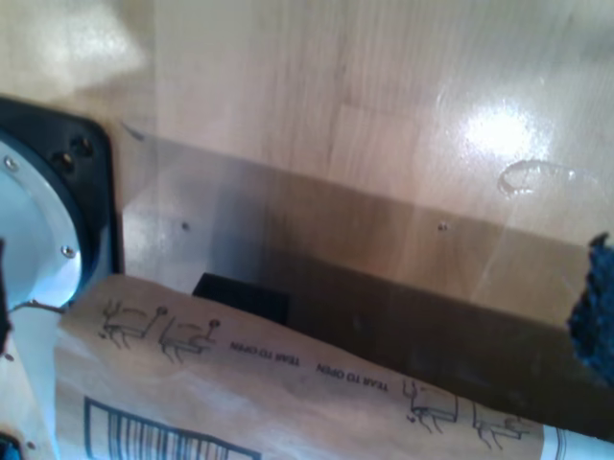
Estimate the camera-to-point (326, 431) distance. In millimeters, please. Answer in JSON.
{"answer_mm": 207}

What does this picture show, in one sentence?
A brown paper-wrapped package with printed diagrams and a barcode lies on a shiny wooden surface, with a black and silver mechanical part at the left edge.

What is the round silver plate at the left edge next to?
It is next to the brown paper-wrapped package.

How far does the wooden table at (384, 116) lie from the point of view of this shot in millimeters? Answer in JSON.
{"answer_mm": 249}

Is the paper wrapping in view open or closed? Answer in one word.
Closed

